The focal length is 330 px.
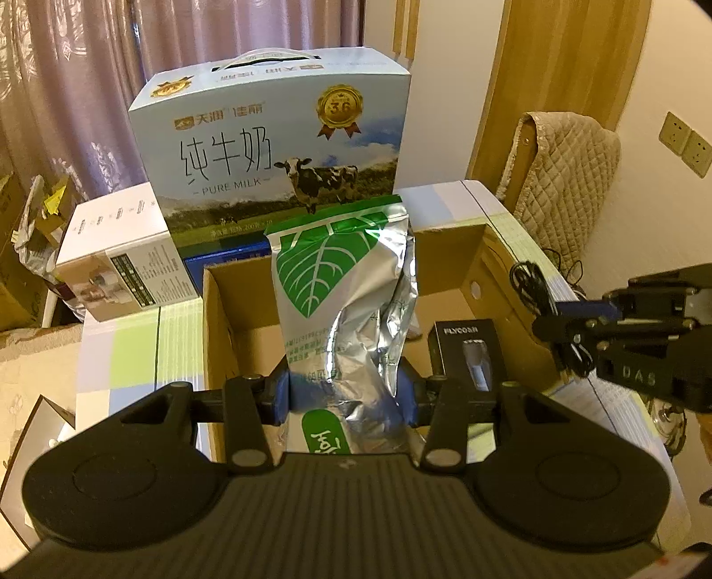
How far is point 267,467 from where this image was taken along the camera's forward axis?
0.190ft

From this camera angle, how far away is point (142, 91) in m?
0.24

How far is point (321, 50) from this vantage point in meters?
0.31

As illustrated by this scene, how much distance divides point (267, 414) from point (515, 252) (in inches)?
21.35

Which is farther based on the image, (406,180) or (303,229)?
(406,180)

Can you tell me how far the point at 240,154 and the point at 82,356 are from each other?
14.56 inches

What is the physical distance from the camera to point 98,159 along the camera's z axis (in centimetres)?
105.8

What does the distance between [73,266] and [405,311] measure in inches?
16.00

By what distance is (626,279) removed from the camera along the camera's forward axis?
0.71 meters

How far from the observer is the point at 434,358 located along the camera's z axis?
37.4cm

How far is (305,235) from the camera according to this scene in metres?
0.15

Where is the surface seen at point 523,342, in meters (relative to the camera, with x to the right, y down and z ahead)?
(0.200, 0.068, 0.334)

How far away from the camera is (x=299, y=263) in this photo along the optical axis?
0.14 meters

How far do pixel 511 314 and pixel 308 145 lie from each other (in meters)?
0.29

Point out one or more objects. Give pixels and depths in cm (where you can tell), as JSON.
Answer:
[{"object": "open cardboard box", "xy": [450, 254], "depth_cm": 39.7}, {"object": "black FLYCO box", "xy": [467, 352], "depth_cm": 35.5}, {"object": "cable", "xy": [530, 285]}, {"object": "silver foil pouch", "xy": [343, 290], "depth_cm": 13.2}, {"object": "white product box", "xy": [120, 263], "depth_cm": 34.1}, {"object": "blue milk carton box", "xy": [276, 152], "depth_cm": 30.3}]

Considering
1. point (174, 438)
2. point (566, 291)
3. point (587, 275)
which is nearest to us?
point (174, 438)

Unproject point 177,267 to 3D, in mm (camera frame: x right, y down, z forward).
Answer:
(-215, -19, 384)

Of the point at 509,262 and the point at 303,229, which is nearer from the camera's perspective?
the point at 303,229
